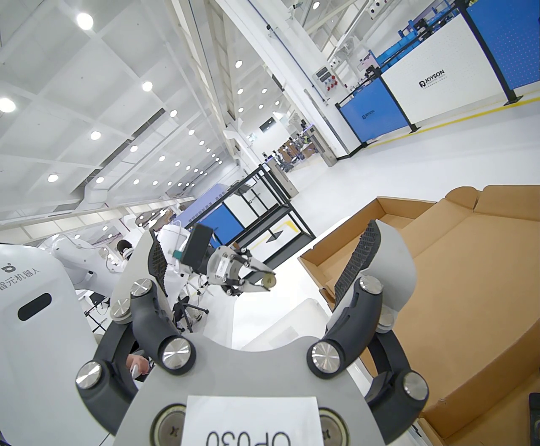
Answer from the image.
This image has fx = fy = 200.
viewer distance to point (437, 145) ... 7 feet
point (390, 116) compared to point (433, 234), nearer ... Point (433, 234)
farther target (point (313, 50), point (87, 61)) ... Point (313, 50)
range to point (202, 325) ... 9 feet
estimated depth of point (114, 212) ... 17 feet
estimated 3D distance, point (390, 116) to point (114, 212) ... 21 feet
